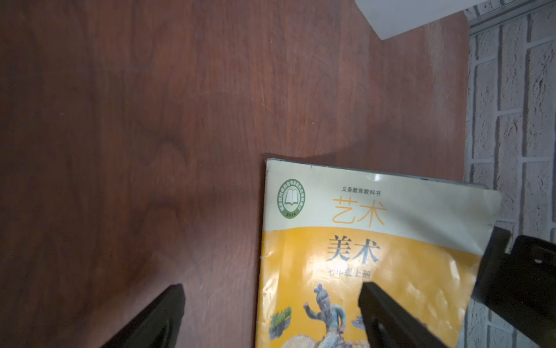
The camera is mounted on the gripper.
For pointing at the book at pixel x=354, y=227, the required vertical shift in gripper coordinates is down.
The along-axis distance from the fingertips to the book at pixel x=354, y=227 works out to 6cm.
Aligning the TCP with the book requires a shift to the right.
